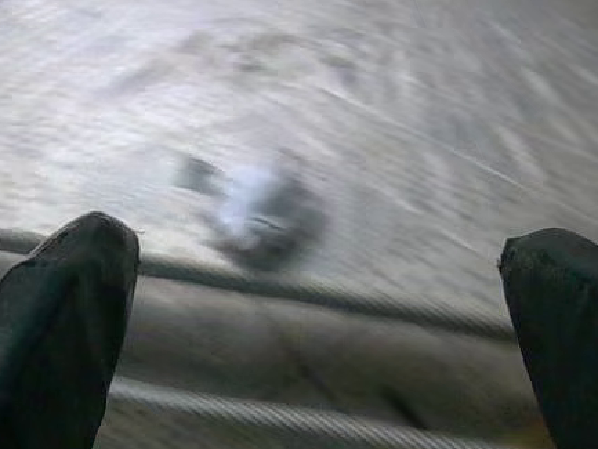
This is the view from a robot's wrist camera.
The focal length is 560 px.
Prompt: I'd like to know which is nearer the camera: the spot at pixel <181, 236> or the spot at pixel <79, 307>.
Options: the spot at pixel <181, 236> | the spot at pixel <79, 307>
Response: the spot at pixel <79, 307>

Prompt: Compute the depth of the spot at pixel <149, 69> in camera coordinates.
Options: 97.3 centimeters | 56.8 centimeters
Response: 56.8 centimeters

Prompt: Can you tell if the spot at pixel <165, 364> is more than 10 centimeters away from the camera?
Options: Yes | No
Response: Yes

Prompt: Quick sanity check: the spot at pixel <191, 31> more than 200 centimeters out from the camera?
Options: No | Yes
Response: No

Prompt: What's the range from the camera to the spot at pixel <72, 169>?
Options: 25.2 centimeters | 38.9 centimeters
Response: 38.9 centimeters

